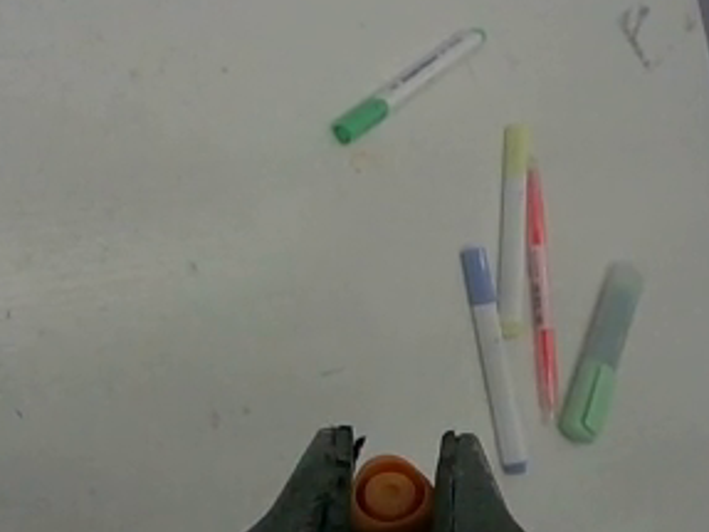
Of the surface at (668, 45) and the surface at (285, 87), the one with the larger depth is the surface at (668, 45).
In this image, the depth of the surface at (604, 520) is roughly 55 cm.
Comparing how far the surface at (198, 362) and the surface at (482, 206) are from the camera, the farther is the surface at (482, 206).
